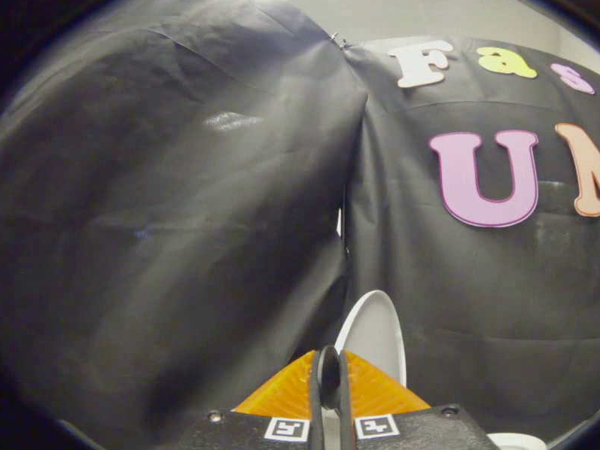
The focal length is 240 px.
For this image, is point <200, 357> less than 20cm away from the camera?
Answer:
no
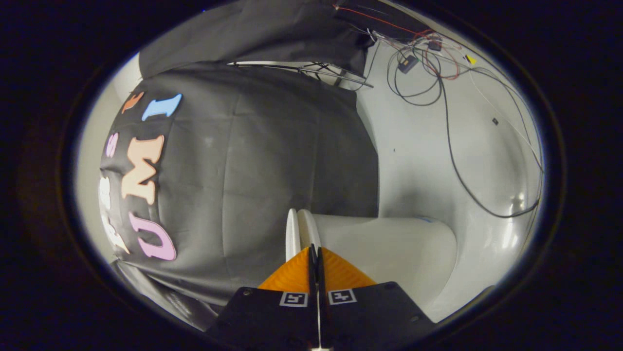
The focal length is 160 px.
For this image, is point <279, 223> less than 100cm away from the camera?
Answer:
yes
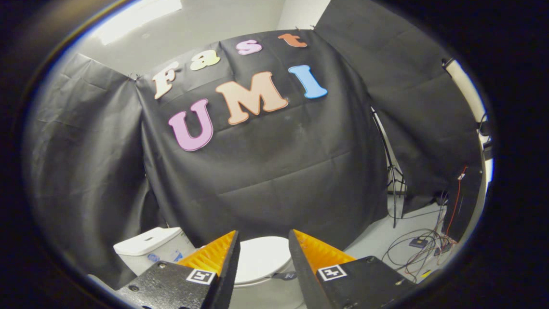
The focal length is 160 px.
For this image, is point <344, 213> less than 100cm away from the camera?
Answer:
yes
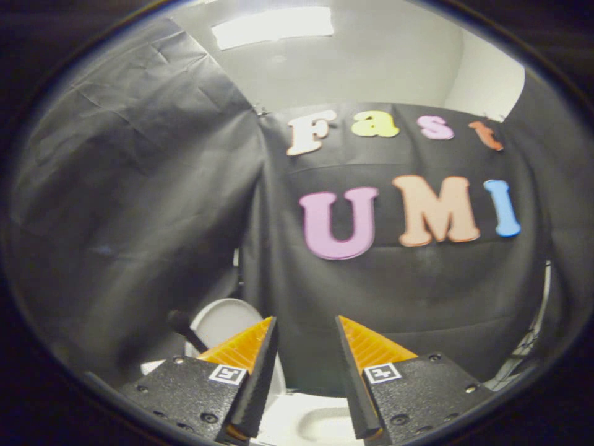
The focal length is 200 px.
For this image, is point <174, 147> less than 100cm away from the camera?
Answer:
yes
